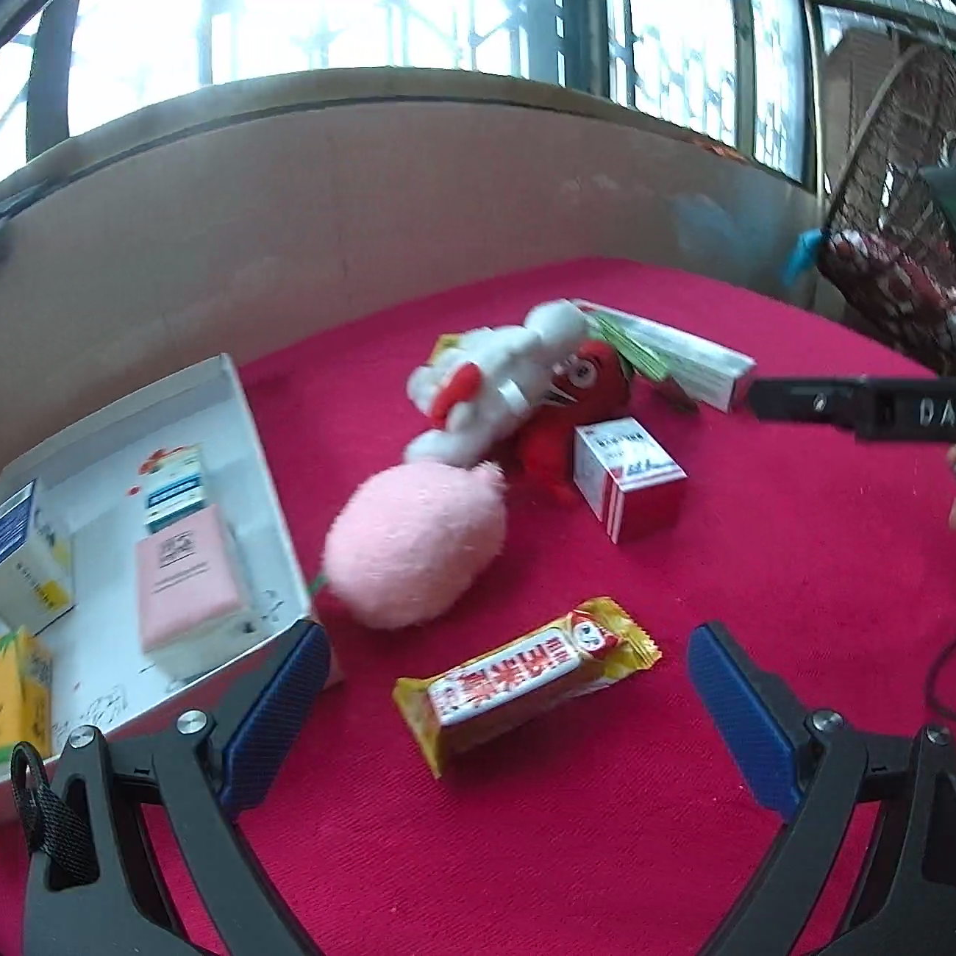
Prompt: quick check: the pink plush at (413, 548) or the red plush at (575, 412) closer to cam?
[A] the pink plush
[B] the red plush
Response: [A] the pink plush

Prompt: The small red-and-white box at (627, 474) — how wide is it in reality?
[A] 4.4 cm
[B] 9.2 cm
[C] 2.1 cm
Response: [A] 4.4 cm

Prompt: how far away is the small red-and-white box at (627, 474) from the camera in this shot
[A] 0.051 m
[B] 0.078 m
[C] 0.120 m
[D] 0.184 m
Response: [D] 0.184 m

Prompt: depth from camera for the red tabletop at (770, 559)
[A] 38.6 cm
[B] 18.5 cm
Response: [B] 18.5 cm

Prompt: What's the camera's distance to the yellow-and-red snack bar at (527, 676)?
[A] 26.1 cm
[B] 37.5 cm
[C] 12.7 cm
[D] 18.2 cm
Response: [C] 12.7 cm

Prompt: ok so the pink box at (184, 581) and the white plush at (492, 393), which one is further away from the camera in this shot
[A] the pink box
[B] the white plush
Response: [B] the white plush

